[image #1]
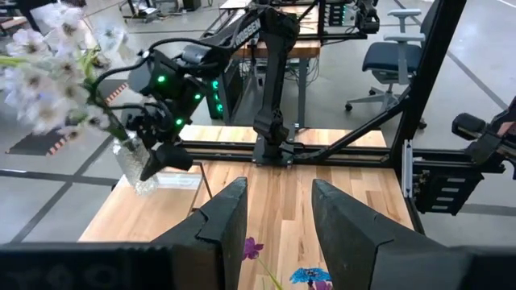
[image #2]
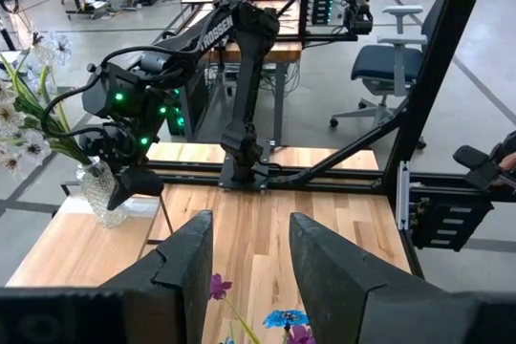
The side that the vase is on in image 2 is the left.
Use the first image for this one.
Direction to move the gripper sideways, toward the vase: left.
